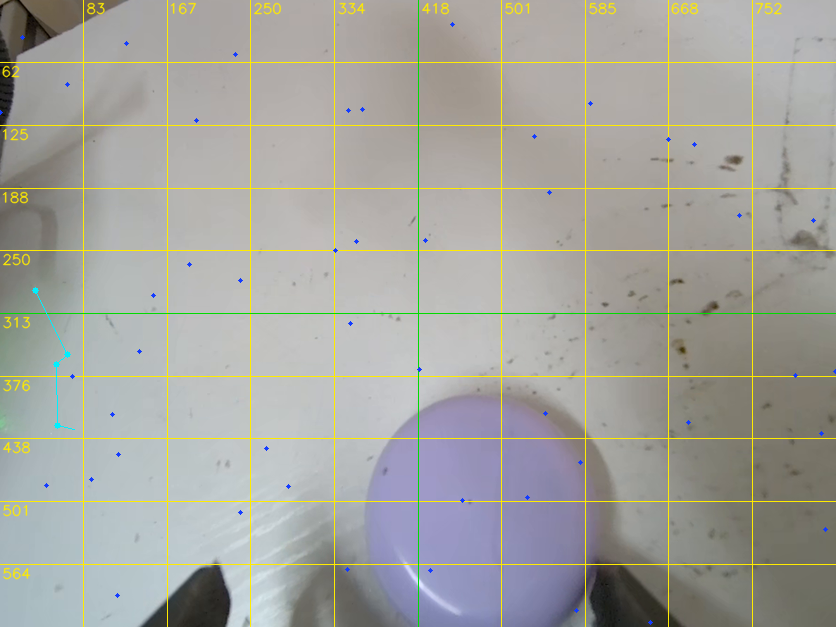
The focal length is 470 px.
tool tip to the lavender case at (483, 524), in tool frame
17 mm right, 10 mm up, 7 mm forward
